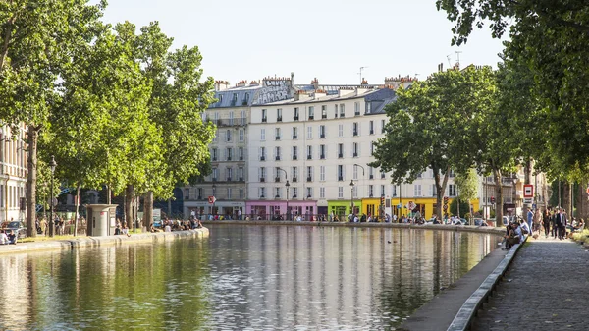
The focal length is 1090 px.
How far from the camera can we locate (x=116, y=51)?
2157 inches

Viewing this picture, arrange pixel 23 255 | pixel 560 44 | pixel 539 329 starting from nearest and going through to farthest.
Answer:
1. pixel 539 329
2. pixel 560 44
3. pixel 23 255

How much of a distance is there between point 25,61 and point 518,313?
117 ft

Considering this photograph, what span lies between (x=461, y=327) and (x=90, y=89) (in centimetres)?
4190

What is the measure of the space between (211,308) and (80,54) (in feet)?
117

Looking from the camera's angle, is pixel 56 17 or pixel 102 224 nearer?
pixel 56 17

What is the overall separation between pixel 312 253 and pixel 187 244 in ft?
46.7

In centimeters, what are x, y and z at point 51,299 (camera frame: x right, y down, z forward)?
(-503, 276, 2250)

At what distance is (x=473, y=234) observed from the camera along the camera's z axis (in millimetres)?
77125

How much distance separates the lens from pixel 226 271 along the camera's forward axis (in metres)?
32.0

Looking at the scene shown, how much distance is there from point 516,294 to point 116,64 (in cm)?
3605

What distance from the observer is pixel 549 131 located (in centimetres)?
3944

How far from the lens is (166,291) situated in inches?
966

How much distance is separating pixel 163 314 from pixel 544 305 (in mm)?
6897

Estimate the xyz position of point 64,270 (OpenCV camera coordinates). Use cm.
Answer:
(-688, 314, 3247)

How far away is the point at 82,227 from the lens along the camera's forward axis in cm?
7019

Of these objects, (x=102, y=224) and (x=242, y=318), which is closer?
(x=242, y=318)

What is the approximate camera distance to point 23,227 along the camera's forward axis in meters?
69.1

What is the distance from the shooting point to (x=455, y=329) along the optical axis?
1529cm

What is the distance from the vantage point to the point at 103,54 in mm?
54406

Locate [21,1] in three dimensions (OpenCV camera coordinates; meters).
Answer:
(-11.84, -7.10, 47.06)

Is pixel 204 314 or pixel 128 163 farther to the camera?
pixel 128 163

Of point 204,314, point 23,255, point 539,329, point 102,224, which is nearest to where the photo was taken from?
point 539,329
